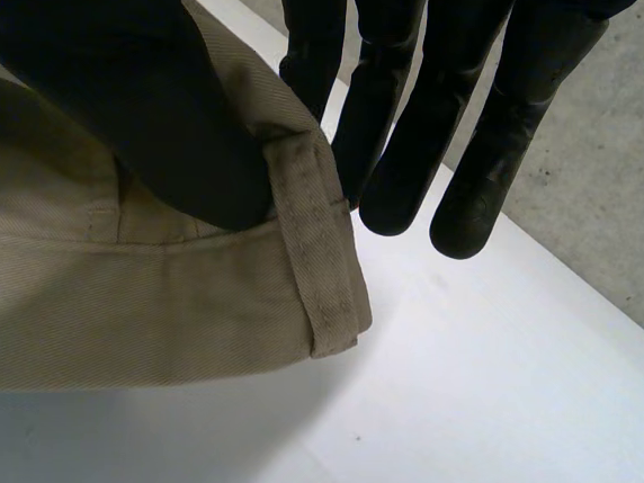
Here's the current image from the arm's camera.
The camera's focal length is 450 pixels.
Q1. Answer this for the image: the spot at (322, 454) closer to the camera than the spot at (604, 112)? Return a boolean.
A1. True

Q2. Depth to the spot at (557, 256), please. Give it in cm.
A2. 60.6

Q3. Find the depth of the spot at (395, 428). Give it in cm.
A3. 29.2

Q4. How do the spot at (596, 163) and the spot at (439, 298) compare, which is closer to the camera?
A4. spot at (439, 298)

Q5. Quick one: depth of the spot at (403, 363)? Give it in cm.
A5. 33.4

